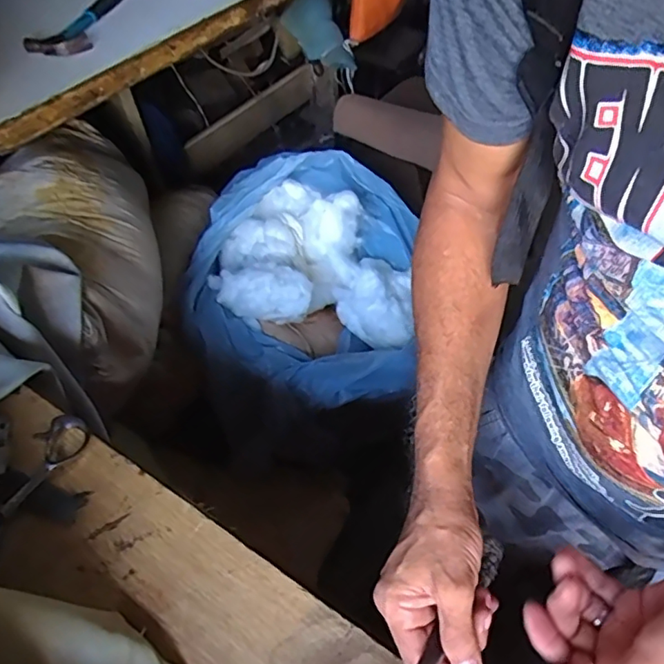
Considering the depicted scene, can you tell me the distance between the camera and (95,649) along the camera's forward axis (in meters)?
0.38

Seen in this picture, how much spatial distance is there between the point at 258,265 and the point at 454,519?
669mm

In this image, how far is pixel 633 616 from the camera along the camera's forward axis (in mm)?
333

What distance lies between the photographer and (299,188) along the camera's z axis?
3.429 ft

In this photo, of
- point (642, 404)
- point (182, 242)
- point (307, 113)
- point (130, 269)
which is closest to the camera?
point (642, 404)

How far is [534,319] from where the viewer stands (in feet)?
1.47

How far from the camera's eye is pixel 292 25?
4.304 feet

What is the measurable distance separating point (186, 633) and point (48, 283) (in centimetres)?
44.1

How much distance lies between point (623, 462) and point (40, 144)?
3.342 feet

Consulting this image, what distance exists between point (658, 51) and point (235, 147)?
5.953ft

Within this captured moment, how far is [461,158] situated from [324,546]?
38.28 inches

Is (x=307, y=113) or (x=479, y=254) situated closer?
(x=479, y=254)

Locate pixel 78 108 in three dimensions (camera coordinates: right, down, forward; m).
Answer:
(-0.420, -0.372, 0.955)

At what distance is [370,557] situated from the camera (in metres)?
1.28

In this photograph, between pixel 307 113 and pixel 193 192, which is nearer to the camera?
pixel 193 192

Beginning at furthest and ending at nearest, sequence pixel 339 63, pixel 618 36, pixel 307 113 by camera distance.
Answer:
pixel 307 113 → pixel 339 63 → pixel 618 36

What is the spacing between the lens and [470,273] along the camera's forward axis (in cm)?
40.6

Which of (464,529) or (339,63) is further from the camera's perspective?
(339,63)

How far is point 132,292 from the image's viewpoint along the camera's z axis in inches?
32.65

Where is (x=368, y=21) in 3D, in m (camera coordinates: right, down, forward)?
(0.096, -0.776, 1.394)

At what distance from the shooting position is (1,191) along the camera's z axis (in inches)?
34.41

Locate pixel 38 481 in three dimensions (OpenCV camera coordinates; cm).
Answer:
(-25.2, 13.0, 47.9)

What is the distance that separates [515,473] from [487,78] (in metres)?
0.35
